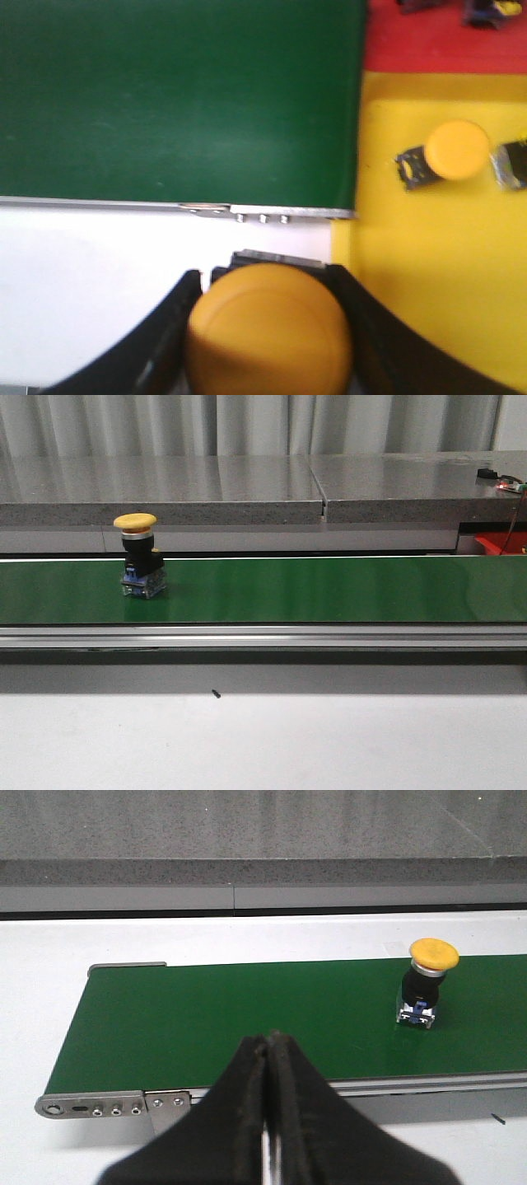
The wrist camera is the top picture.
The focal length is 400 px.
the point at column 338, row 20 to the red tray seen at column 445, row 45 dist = 117 millimeters.
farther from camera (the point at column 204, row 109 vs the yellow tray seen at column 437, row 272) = The yellow tray seen at column 437, row 272.
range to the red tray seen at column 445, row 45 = 328 millimeters.
